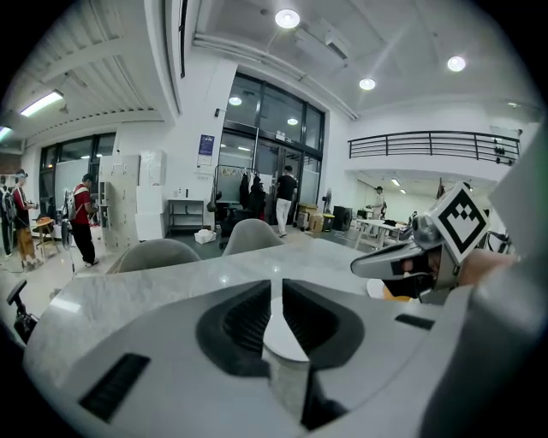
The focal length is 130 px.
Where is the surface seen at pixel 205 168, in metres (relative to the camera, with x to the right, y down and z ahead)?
(-1.497, -1.062, 2.510)

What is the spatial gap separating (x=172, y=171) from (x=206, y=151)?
83.7 centimetres

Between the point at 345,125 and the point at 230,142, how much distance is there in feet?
15.940

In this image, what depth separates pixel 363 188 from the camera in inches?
225.12

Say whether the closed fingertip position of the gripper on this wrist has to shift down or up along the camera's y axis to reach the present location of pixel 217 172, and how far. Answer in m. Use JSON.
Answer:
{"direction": "up", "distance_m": 1.075}

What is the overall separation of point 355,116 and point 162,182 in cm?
702.1

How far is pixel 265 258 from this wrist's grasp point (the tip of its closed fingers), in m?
0.395

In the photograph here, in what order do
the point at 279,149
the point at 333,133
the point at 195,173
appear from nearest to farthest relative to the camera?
the point at 195,173, the point at 279,149, the point at 333,133

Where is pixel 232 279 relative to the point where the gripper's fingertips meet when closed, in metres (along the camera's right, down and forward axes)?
(-0.128, 0.125, 0.233)

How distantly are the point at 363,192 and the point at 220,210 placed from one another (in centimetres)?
658.0

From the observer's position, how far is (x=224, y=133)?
279.0 cm

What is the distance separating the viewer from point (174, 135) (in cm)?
201.9

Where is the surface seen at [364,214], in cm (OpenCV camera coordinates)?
(386.4, -15.3, 490.1)

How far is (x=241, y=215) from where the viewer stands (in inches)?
80.02

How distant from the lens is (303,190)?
4317 mm

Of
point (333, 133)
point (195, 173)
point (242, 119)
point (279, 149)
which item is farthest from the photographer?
point (333, 133)

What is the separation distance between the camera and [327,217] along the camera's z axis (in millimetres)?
3866

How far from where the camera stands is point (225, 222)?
2.090 m

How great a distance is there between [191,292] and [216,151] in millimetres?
3038

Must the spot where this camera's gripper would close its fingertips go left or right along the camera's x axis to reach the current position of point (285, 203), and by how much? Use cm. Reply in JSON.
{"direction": "right", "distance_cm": 26.5}

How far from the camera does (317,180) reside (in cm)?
458.3

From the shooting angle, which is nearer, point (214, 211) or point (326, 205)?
point (214, 211)

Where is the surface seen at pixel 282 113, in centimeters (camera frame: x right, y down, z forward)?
(27.9, -335.4, 347.2)

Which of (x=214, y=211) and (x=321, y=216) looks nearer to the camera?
(x=214, y=211)

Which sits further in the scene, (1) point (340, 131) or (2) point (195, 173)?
(1) point (340, 131)

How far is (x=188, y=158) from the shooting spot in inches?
90.10

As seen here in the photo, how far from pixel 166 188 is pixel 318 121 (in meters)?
5.404
